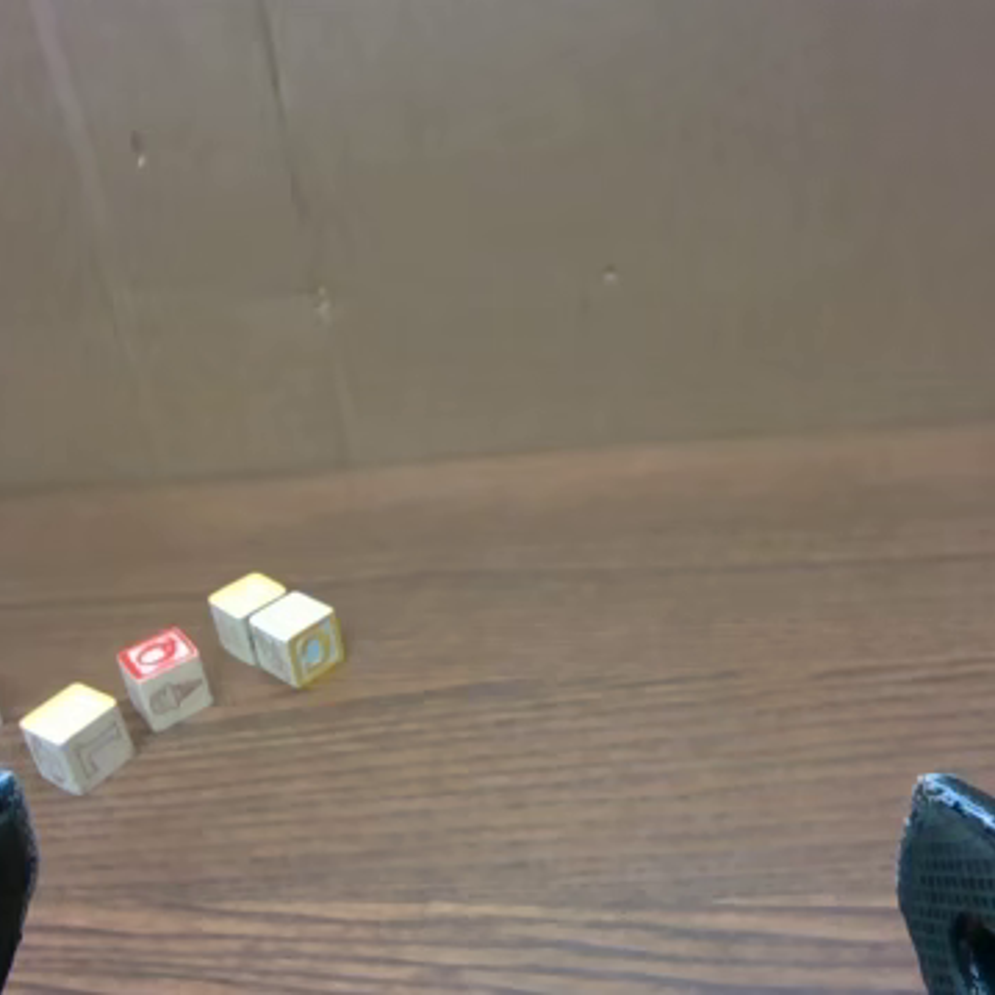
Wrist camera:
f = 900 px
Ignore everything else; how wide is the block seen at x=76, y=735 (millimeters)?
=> Around 38 mm.
